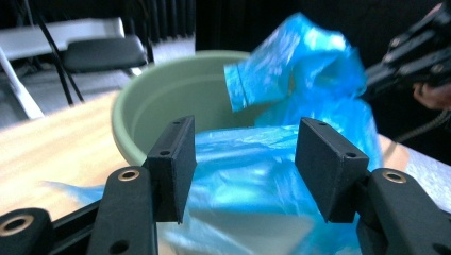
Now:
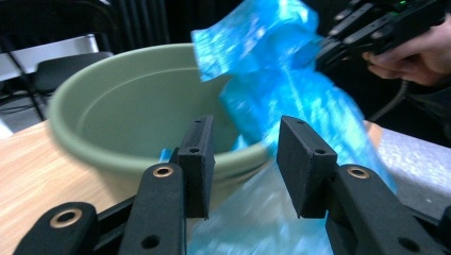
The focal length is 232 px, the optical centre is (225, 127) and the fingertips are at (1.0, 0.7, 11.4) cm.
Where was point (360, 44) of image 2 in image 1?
[415, 74]
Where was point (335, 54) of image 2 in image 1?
[387, 83]
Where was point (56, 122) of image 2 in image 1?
[118, 124]
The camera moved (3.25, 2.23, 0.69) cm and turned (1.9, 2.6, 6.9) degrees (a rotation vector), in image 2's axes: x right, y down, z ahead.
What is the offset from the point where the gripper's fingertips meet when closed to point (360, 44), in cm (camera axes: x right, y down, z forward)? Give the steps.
Match in image 1: (415, 74)
Lens distortion: small
Without the rotation = (415, 74) rotated by (-1.9, -2.6, -6.9) degrees = (390, 63)
Disparity in x = 390 - 360 = 30 px
Pixels from centre = 390 - 225 = 165 px
Depth = (focal length × move right - pixels from centre × move ahead) / disparity = (232 × 3.25 - 165 × 0.69) / 30 = (754 - 113.85) / 30 = 640.15 / 30 = 21.3 cm
Right of the camera ≈ 12.5 cm
Down from the camera ≈ -7.8 cm
Offset = (right, down, depth) - fingertips = (12.5, -7.8, 21.3) - (1.0, 0.7, 11.4) = (11.5, -8.5, 9.9) cm
Between the fingers? no
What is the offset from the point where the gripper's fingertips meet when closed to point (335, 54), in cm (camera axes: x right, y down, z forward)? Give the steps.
Match in image 1: (387, 83)
Lens distortion: small
Without the rotation = (387, 83) rotated by (-1.9, -2.6, -6.9) degrees = (365, 74)
Disparity in x = 365 - 335 = 30 px
Pixels from centre = 365 - 225 = 140 px
Depth = (focal length × move right - pixels from centre × move ahead) / disparity = (232 × 3.25 - 140 × 0.69) / 30 = (754 - 96.6) / 30 = 657.4 / 30 = 21.9 cm
Right of the camera ≈ 10.5 cm
Down from the camera ≈ -7.0 cm
Offset = (right, down, depth) - fingertips = (10.5, -7.0, 21.9) - (1.0, 0.7, 11.4) = (9.5, -7.7, 10.5) cm
Between the fingers? no
